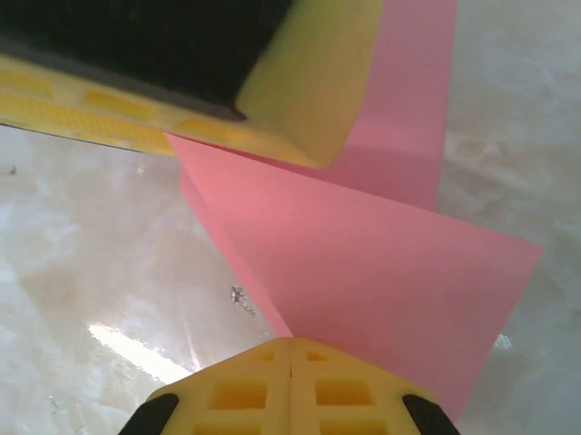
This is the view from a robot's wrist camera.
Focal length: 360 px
Left or right of the claw is the pink-red paper seen at (412, 289)?
right
From the fingertips, how far forward (along the gripper axis) is the pink-red paper seen at (412, 289)? Report lengths in metres. Round it. Number only.
0.04
